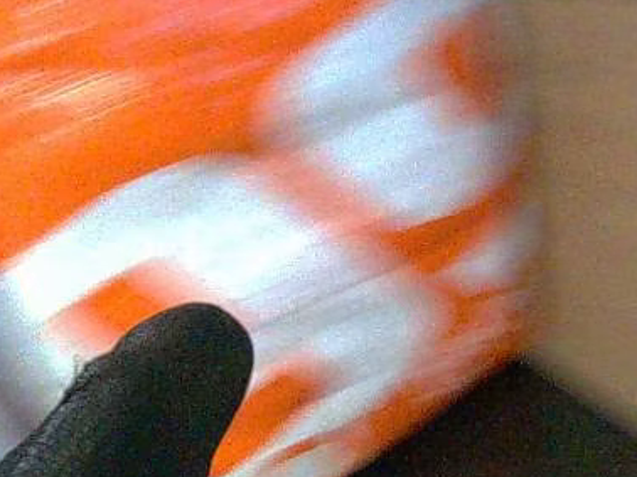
**Question:** What is the distance between the camera and the spot at pixel column 154, row 425?
**Answer:** Approximately 7.4 cm

**Question:** What is the distance between the camera and the spot at pixel column 489, row 147?
**Answer:** Approximately 38.1 cm

**Question:** What is the distance between the camera and the spot at pixel column 262, row 80?
**Answer:** Approximately 31.5 cm

**Question:** What is the distance between the camera and the spot at pixel column 256, row 117?
**Answer:** Approximately 32.1 cm

**Question:** What is the distance between the camera and the spot at pixel column 568, row 61?
**Answer:** Approximately 35.9 cm

**Question:** What is the distance between the camera and the spot at pixel column 427, row 378?
**Answer:** Approximately 41.2 cm

**Question:** The spot at pixel column 176, row 90 — depth?
**Answer:** Approximately 31.0 cm

**Question:** Compute the norm of the vector from the spot at pixel column 154, row 425 to the spot at pixel column 262, row 80.
**Answer:** Approximately 25.7 cm

